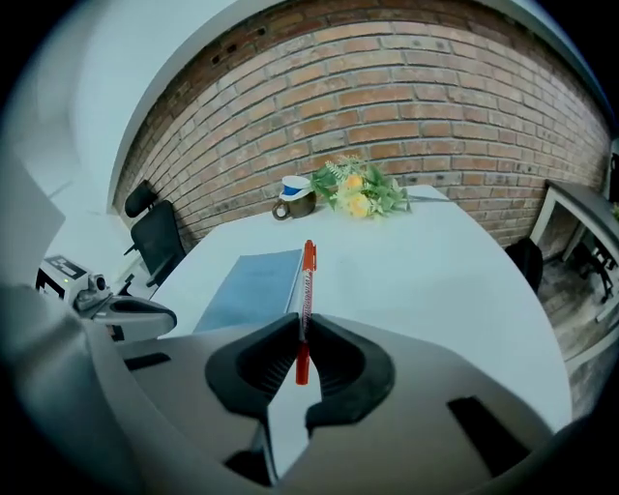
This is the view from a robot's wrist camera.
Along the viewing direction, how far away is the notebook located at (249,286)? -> 22.9cm
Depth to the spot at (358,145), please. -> 40.7cm
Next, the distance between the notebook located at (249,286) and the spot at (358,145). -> 50.2cm
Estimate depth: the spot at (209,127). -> 43.5cm
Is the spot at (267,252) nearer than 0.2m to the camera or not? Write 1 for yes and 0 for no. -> 0
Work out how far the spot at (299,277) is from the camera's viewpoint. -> 21.6cm
